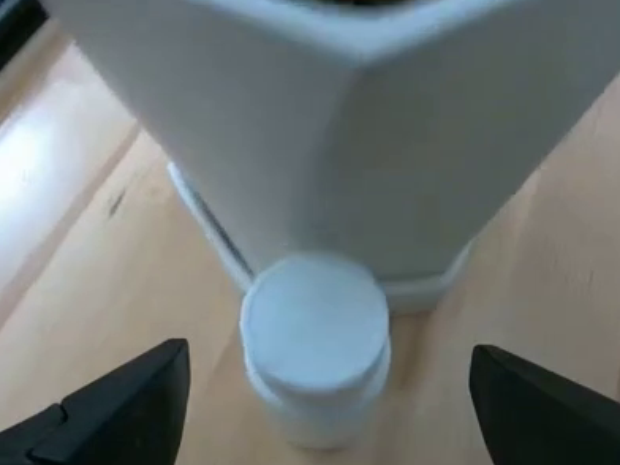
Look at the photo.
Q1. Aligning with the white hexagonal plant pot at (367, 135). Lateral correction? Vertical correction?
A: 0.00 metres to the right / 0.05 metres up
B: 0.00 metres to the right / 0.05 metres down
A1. A

